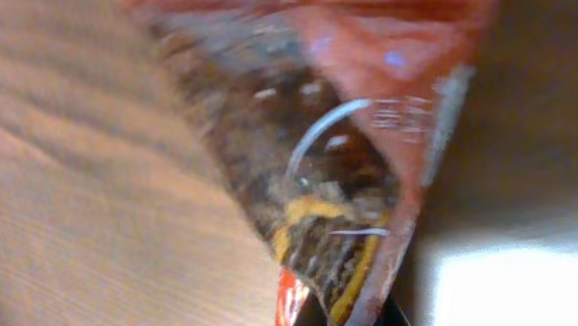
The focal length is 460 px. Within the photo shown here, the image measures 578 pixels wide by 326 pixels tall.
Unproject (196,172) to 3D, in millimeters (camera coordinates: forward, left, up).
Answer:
(133, 25, -3)

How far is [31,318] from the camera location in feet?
0.840

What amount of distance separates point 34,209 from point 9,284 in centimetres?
8.0

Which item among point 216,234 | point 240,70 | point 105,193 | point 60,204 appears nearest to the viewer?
point 240,70

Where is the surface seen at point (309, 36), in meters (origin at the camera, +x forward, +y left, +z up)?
(0.086, -0.004, 0.024)

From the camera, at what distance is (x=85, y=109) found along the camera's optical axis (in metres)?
0.149

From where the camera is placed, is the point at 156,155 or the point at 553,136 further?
the point at 156,155

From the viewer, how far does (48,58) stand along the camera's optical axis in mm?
148

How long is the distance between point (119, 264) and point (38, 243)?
0.054m

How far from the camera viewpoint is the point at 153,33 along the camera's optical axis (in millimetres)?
117

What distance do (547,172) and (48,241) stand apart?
0.642 feet

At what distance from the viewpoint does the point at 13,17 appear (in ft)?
0.489

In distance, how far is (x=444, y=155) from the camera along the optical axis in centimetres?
8.9

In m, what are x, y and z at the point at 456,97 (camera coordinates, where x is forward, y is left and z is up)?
(0.082, -0.031, 0.012)

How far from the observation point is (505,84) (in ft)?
0.252

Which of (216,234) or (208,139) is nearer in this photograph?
(208,139)

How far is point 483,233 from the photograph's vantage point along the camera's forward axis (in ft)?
0.299

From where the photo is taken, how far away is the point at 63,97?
0.153m

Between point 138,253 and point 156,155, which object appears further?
point 138,253

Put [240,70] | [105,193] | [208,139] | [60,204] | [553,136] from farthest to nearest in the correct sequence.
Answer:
[60,204] > [105,193] > [208,139] > [240,70] > [553,136]

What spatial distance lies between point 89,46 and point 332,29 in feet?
0.270

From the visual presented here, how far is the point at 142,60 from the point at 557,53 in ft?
0.325
